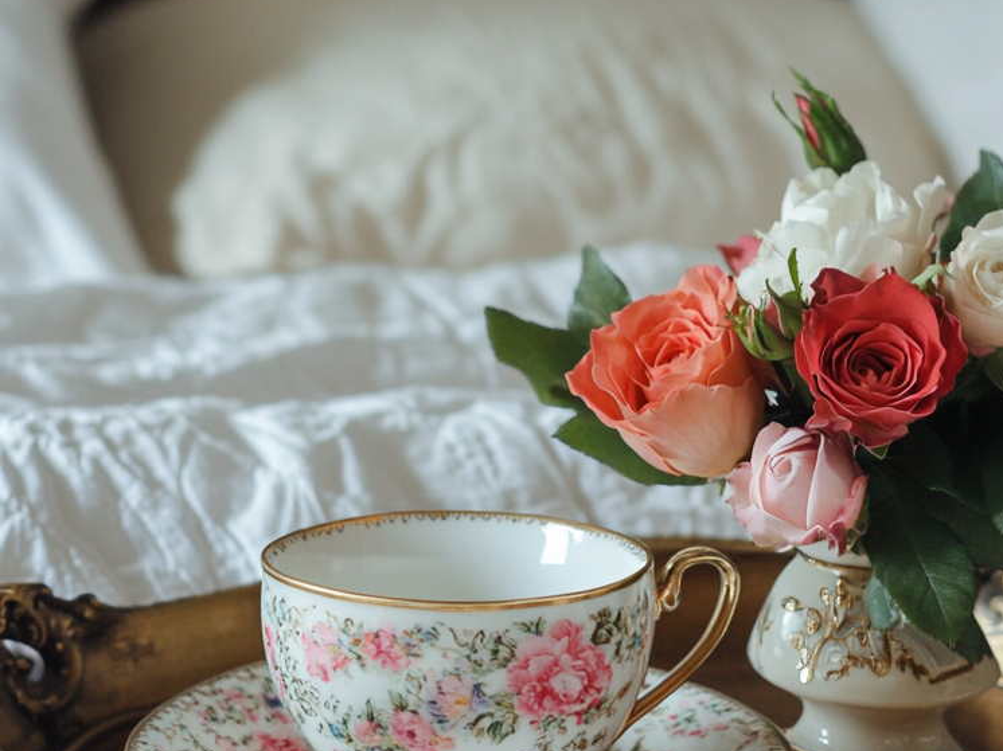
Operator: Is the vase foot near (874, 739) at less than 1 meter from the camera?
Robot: Yes
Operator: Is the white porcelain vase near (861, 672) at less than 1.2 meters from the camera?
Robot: Yes
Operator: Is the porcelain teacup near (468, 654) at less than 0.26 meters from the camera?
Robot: No
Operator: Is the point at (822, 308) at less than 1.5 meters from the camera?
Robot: Yes
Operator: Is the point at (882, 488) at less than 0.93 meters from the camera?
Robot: Yes
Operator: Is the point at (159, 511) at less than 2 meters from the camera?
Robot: Yes
